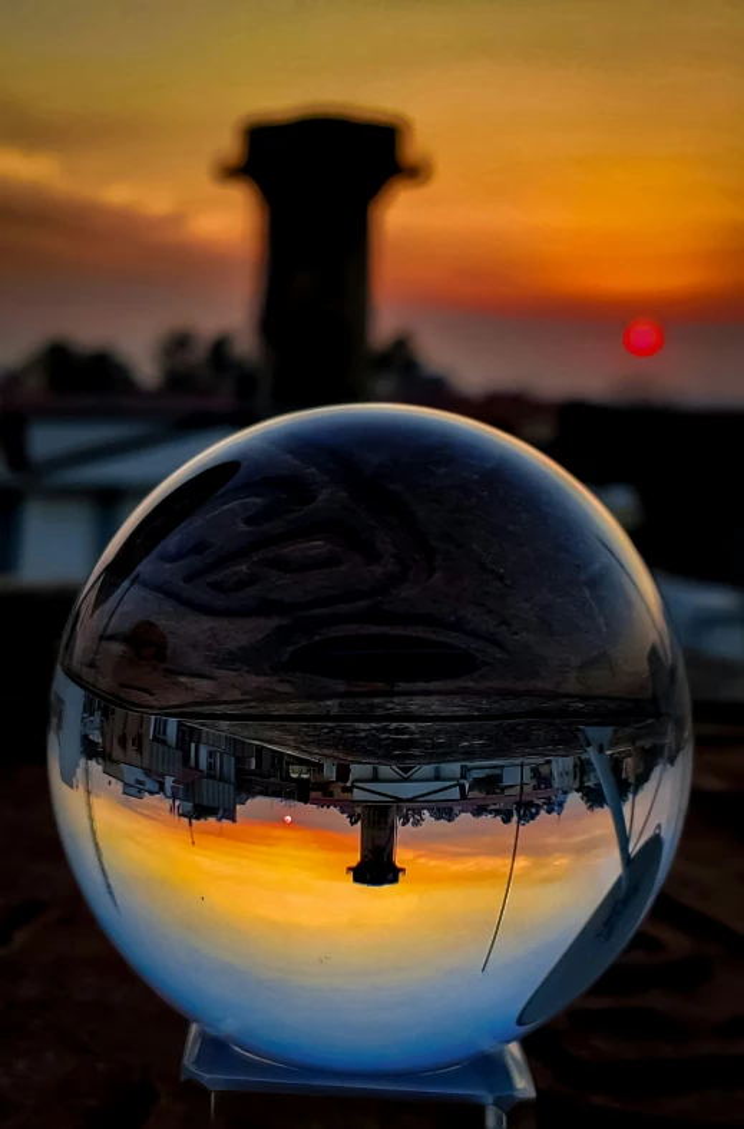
**Question:** How far away from the viewer does the crystal ball sit? Answer in inches. Just the number.
**Answer:** 7.9

**Question:** Report the depth value at the spot at [400, 521]. Answer in inches. Just the number.
**Answer:** 8.3

**Question:** How distant is the crystal ball @ [370, 739] from the spot at [522, 495]? Answer in inches. Just the number.
**Answer:** 1.6

**Question:** If you measured straight from the spot at [212, 743] to the spot at [400, 521] with a ruler, what would you get? Answer in inches. Just the number.
**Answer:** 1.4

**Question:** Tell me the distance from the camera to the spot at [522, 495]. Answer in inches. Just the number.
**Answer:** 8.7

**Question:** Depth reading at the spot at [212, 743]? Answer in inches. Just the number.
**Answer:** 8.0

**Question:** What depth would a depth sensor at the camera report for the spot at [201, 509]? Answer in inches. Just the number.
**Answer:** 8.7

